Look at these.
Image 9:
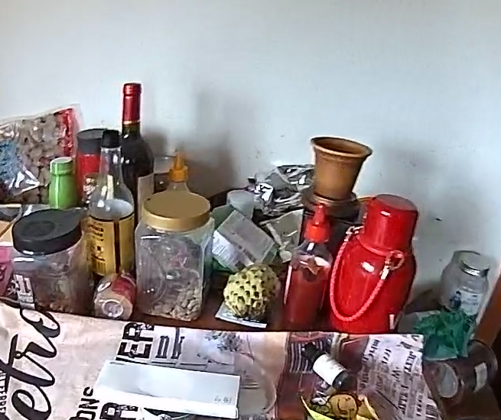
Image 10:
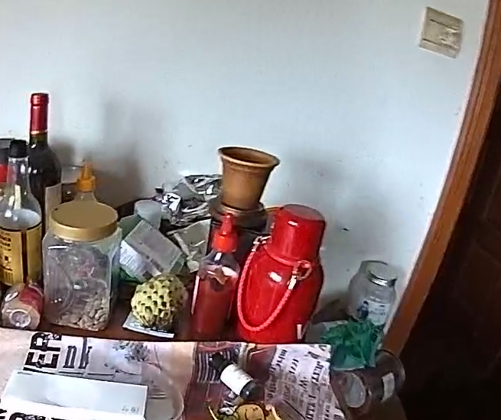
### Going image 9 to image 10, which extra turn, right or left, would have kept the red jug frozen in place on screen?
left

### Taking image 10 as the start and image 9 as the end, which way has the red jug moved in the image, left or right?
right

